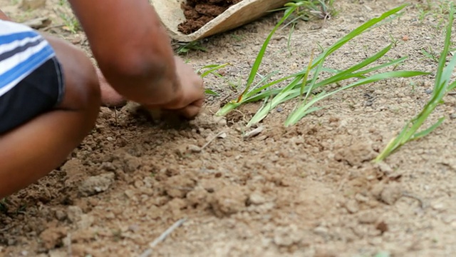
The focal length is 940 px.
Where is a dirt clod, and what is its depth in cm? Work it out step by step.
Pixel: (96, 184)
Opposite edges: (79, 192), (115, 175)
Apparent size = √((115 - 79)² + (192 - 175)²) = 40 px
Actual size ≈ 5.5 cm
Depth = focal length × actual size / apparent size = 940 × 5.5 / 40 = 129.2 cm
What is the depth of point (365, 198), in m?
1.225
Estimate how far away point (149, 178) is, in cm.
131.6
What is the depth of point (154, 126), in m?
1.462
